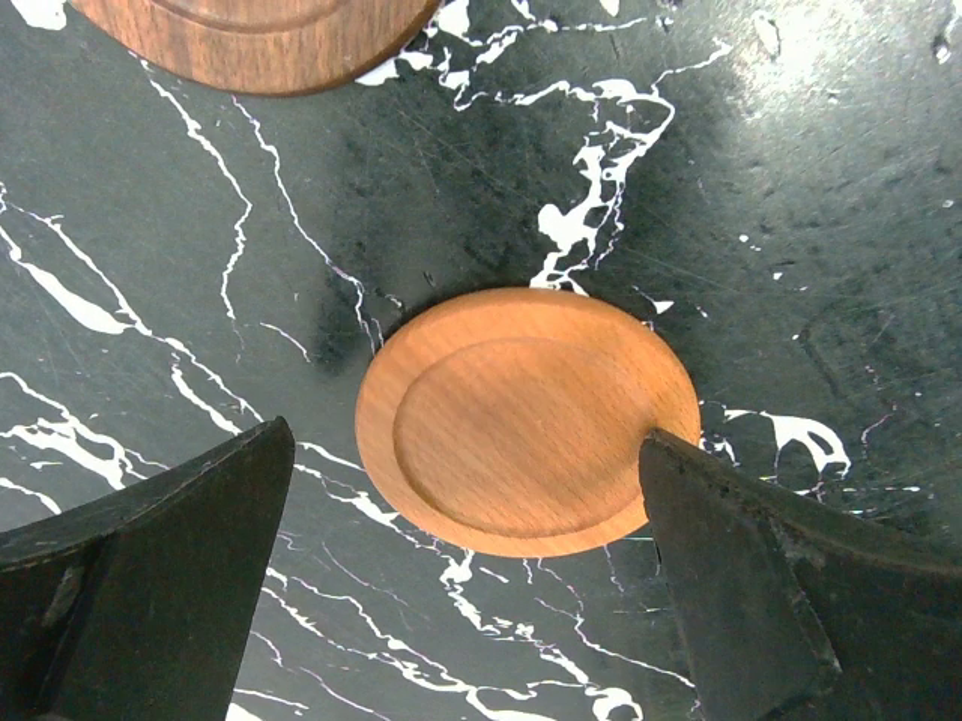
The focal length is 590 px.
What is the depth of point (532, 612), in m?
0.210
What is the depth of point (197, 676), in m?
0.100
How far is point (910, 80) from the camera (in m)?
0.105
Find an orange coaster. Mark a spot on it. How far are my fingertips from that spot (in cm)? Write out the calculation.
Where the fingertips would meet: pixel (462, 439), depth: about 14.9 cm
Orange coaster: pixel (508, 406), depth: about 13.9 cm
Forward = object depth - fingertip depth = 13.9 - 14.9 = -1.0 cm
Right of the fingertips: about 1.1 cm
Down from the fingertips: about -0.9 cm
Total distance = sqrt(forward^2 + right^2 + down^2) = sqrt((-1.0)^2 + 1.1^2 + (-0.9)^2) = 1.7 cm
